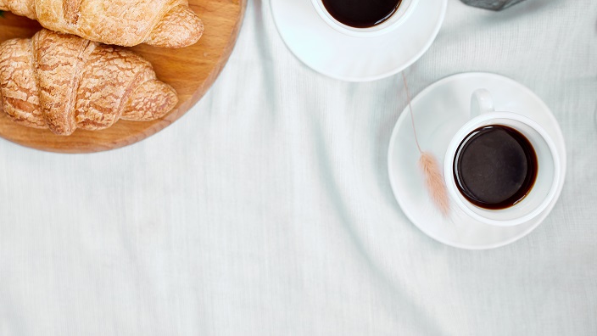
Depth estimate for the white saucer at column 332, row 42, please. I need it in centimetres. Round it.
approximately 54 centimetres
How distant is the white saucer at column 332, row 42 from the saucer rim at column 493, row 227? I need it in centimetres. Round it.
approximately 18 centimetres
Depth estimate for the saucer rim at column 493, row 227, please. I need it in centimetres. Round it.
approximately 55 centimetres
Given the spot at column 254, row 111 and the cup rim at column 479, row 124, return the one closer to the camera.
the cup rim at column 479, row 124
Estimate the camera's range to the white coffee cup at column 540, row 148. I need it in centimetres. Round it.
approximately 51 centimetres
